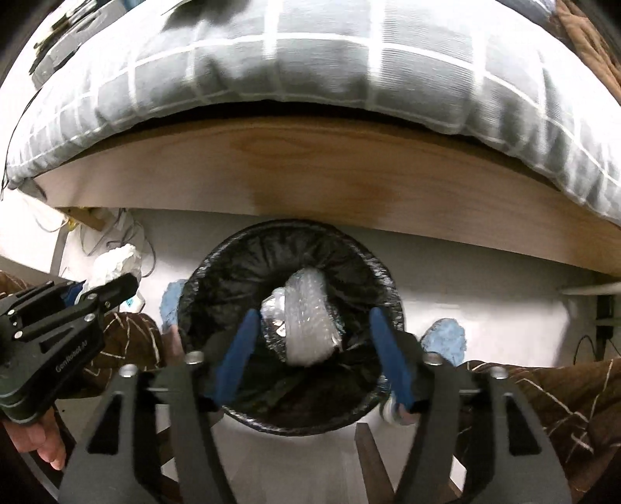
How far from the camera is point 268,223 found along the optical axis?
11.99 inches

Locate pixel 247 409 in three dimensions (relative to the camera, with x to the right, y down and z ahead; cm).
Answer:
(-9.0, 20.5, 25.7)

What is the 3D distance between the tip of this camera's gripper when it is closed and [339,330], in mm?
315

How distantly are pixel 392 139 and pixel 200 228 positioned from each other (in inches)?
22.79

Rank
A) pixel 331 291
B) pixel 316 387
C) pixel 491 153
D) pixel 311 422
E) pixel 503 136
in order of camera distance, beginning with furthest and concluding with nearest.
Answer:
pixel 331 291
pixel 316 387
pixel 311 422
pixel 491 153
pixel 503 136

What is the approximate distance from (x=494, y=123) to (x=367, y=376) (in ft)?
0.988

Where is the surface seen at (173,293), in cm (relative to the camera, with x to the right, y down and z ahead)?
(-35.0, 9.9, 51.0)

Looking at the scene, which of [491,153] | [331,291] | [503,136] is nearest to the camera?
[503,136]

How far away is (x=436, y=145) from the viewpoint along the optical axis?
0.448 ft

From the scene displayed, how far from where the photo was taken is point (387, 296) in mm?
273

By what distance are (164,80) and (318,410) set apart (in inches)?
14.33

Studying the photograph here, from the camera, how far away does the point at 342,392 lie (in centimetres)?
28.9

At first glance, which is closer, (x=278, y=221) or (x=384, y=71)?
(x=384, y=71)

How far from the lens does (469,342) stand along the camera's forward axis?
0.465 meters

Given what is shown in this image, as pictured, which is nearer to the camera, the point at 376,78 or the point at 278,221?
the point at 376,78

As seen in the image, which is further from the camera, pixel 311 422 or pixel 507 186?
pixel 311 422

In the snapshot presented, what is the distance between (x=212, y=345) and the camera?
0.280 feet

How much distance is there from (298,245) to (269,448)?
20.33 inches

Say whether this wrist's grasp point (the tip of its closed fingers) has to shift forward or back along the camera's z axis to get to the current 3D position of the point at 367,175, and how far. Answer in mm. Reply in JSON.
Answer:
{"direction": "forward", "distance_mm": 60}

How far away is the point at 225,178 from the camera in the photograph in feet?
0.730

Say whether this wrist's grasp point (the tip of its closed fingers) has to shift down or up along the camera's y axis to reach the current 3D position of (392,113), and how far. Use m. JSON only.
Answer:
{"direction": "up", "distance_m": 0.109}

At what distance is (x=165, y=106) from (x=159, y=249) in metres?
0.604

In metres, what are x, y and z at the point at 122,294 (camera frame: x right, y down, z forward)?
(-0.134, 0.029, 0.124)

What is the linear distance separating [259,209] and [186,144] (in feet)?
0.433

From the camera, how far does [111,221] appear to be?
62.5cm

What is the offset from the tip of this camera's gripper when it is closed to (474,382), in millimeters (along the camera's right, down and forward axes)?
(54, 8, -68)

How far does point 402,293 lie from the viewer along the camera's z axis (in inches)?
20.13
